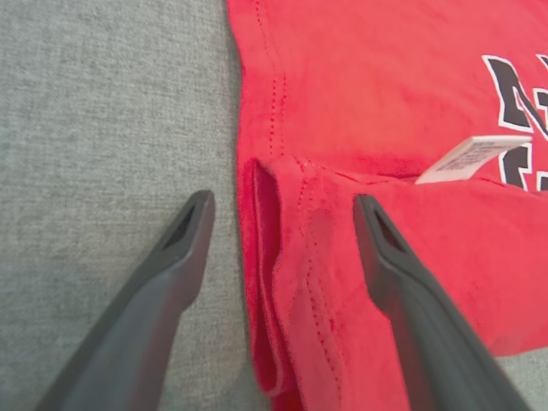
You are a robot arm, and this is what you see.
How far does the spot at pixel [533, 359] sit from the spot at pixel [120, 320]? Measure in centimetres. I'd say 18.6 cm.
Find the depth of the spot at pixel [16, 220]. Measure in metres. It's roughly 0.085 m from the lens.
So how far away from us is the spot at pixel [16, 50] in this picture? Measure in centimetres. I'd estimate 9.0 cm.
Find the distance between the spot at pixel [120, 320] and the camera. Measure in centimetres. Estimated at 6.6 cm.
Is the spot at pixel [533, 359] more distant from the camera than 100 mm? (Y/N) Y
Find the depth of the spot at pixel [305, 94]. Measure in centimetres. About 12.7 cm from the camera.
